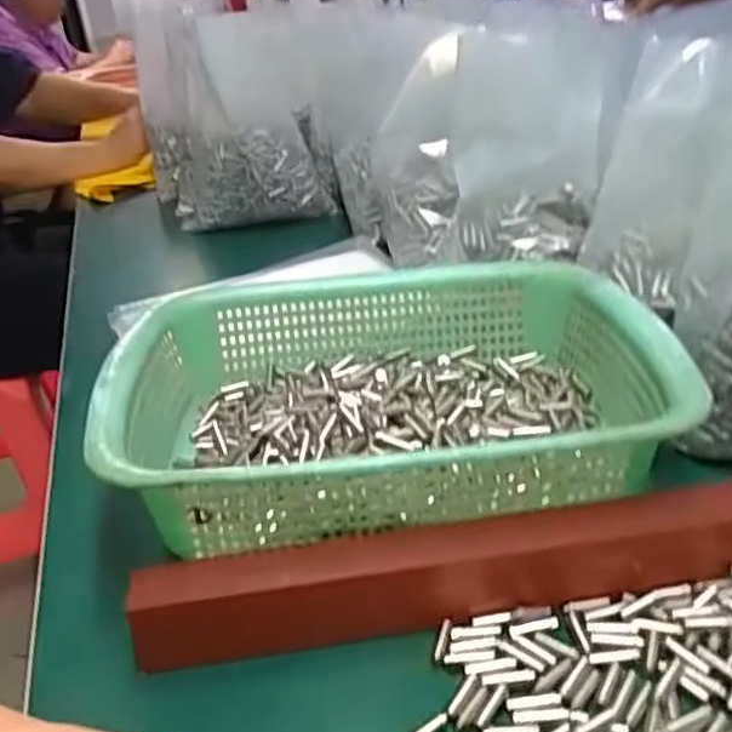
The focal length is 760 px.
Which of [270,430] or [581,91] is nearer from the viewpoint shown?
[270,430]

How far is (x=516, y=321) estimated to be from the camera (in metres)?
0.524

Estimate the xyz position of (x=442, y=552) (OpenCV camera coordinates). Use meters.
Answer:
(0.033, 0.080, 0.326)

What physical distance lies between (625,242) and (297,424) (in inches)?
9.97

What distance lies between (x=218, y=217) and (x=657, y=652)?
0.693 metres

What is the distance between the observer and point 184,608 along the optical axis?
1.033ft

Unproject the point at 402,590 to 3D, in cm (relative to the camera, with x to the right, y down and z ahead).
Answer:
(1.6, 9.6, 32.4)

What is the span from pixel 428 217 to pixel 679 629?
43.4 cm

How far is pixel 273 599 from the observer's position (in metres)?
0.318

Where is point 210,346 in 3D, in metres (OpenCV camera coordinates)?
(-0.105, -0.013, 0.513)

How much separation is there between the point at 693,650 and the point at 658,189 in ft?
1.102

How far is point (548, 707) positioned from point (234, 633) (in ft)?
0.429

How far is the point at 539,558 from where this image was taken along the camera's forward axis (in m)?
0.325

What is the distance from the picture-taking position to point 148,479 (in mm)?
323

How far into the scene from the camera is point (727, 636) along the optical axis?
12.39 inches

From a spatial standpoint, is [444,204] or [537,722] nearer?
[537,722]

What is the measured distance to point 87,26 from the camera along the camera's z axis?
245.3 cm

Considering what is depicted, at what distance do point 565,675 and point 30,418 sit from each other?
121.8 centimetres

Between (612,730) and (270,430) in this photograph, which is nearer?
(612,730)

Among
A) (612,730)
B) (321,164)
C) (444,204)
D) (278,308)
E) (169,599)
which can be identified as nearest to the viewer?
(612,730)

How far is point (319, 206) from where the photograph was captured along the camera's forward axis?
0.891 m

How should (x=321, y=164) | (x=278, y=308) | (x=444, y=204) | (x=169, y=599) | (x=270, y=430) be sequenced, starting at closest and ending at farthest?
1. (x=169, y=599)
2. (x=270, y=430)
3. (x=278, y=308)
4. (x=444, y=204)
5. (x=321, y=164)

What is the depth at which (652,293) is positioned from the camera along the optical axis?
0.476 meters
